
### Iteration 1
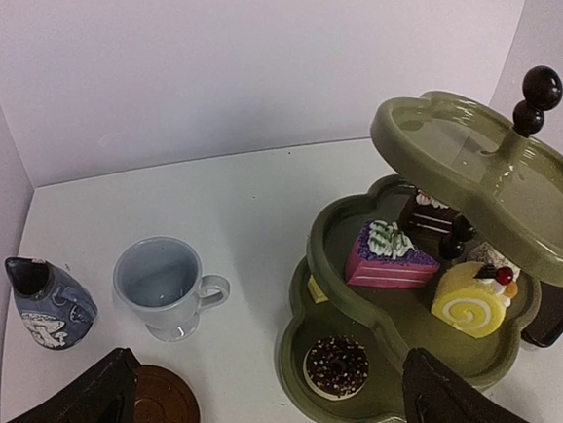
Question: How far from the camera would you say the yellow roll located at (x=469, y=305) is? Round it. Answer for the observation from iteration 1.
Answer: 0.21 meters.


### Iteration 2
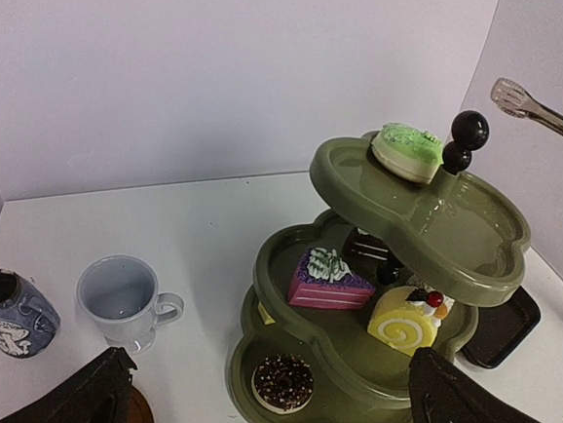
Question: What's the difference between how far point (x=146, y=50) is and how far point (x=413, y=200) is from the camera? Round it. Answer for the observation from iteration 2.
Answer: 0.21 meters.


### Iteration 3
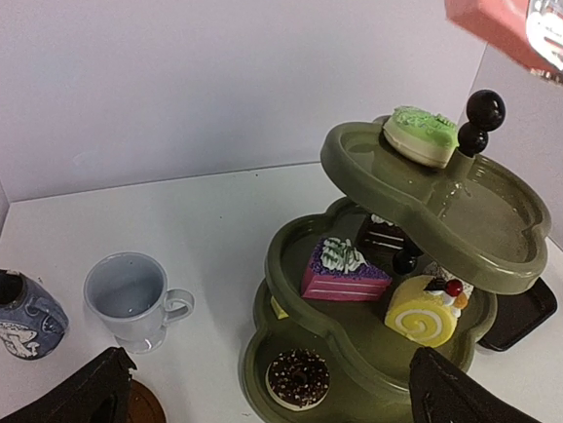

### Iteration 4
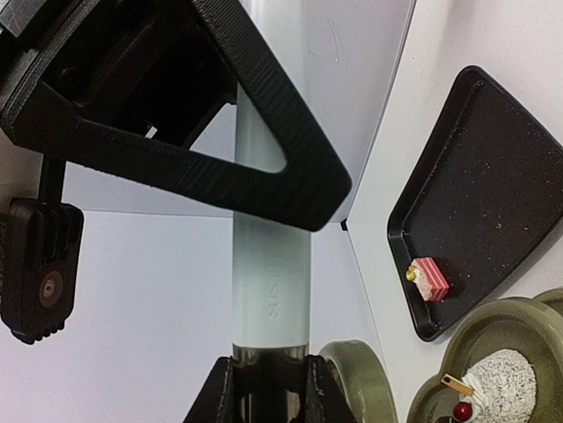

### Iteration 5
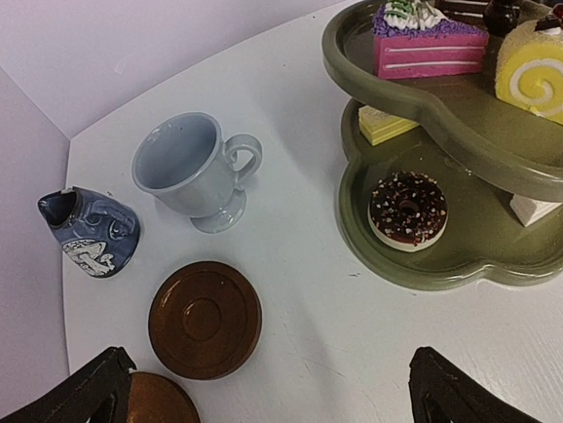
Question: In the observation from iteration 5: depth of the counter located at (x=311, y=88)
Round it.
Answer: 0.40 meters.

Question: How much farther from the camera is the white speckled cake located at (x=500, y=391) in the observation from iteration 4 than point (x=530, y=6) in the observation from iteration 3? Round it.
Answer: 0.06 meters.

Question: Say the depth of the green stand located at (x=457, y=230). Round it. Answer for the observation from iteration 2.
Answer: 0.22 meters.

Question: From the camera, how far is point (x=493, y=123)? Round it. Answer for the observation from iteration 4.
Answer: 0.34 meters.

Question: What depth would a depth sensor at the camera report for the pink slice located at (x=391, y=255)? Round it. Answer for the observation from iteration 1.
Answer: 0.24 meters.

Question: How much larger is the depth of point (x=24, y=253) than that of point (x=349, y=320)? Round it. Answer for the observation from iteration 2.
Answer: 0.12 meters.

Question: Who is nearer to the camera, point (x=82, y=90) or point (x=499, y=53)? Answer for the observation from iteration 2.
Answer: Point (x=82, y=90).

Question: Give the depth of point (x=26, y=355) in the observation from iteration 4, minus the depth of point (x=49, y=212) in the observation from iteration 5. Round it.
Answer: 0.19 meters.

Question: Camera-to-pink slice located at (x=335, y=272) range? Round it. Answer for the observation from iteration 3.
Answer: 0.25 meters.

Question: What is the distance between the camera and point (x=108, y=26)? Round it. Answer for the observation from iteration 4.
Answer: 0.06 meters.

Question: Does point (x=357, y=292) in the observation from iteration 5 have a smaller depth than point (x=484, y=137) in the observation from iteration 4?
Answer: Yes.

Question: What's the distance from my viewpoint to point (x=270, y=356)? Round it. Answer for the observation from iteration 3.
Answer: 0.36 meters.

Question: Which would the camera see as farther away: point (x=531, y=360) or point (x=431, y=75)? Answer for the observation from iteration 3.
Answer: Point (x=431, y=75).

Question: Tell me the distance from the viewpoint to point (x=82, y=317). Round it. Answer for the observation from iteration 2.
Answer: 0.36 meters.

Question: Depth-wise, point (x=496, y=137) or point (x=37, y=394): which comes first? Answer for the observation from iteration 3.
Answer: Point (x=37, y=394).

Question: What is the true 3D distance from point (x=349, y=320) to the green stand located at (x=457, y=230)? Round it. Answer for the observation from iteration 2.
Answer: 0.12 meters.

